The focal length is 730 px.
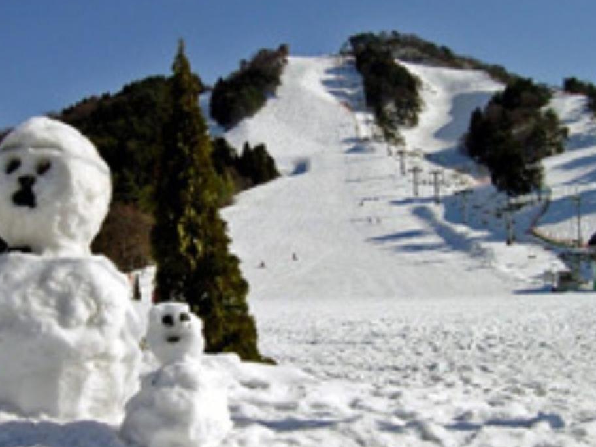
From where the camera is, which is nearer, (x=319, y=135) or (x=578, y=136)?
(x=578, y=136)

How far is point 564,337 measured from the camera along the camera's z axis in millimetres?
12587

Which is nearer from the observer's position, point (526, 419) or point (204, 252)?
point (526, 419)

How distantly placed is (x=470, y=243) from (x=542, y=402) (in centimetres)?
2650

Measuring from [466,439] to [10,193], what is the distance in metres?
4.04

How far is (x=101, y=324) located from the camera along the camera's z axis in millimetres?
5302

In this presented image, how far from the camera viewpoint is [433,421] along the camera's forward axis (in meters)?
6.29

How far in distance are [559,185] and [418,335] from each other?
34.1 metres

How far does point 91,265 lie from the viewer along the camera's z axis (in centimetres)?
542

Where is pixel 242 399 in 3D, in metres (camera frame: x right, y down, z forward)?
(-0.52, 1.63, 6.79)

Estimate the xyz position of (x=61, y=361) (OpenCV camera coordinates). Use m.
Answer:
(-1.67, 0.97, 5.13)

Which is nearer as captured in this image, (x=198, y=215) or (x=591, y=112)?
(x=198, y=215)

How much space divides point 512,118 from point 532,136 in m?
8.55

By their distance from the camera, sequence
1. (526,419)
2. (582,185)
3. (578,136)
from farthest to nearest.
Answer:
(578,136) → (582,185) → (526,419)

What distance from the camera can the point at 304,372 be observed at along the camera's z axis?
31.0 feet

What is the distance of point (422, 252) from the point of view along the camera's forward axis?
107ft

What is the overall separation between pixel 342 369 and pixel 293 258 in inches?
884

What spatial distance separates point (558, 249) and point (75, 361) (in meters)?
30.8

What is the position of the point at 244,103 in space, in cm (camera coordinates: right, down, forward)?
(-566, -1259, 7667)

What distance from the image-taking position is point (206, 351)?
8819 mm

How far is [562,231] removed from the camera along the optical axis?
1428 inches

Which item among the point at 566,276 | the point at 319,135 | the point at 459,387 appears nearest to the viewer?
the point at 459,387

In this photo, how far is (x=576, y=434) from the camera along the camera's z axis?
593cm
